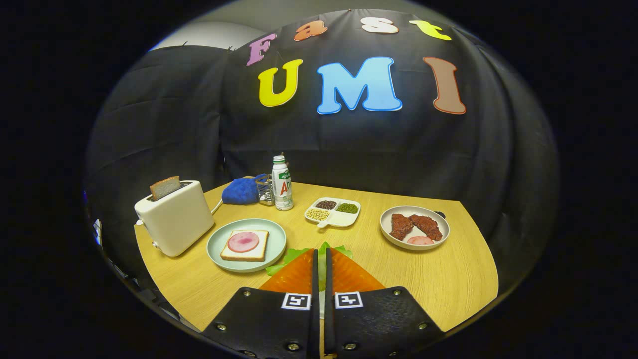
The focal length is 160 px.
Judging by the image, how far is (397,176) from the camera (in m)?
0.611

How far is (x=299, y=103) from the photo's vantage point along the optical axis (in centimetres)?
68.0

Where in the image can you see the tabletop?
(448, 279)

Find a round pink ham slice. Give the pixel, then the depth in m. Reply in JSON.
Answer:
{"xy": [243, 242], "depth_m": 0.332}

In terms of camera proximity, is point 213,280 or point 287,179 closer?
point 213,280

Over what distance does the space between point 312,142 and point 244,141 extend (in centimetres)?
50.3

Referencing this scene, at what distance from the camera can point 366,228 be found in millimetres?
443

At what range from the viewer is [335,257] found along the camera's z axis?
127 millimetres

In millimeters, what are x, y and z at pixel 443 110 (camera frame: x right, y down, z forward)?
(450, -324, 424)

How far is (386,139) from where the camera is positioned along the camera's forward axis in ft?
1.874

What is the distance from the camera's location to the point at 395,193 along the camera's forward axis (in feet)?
2.107

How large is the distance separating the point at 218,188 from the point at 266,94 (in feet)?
2.182

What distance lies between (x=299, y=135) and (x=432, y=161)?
0.600 meters

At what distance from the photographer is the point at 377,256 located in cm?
32.6

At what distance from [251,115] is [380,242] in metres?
0.983

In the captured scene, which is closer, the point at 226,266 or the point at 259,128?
the point at 226,266

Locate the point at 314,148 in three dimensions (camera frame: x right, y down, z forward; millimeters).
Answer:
(-43, -193, 722)

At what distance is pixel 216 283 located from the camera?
0.212 m

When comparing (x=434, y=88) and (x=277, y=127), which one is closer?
(x=434, y=88)

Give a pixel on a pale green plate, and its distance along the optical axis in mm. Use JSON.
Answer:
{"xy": [271, 232], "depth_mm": 405}
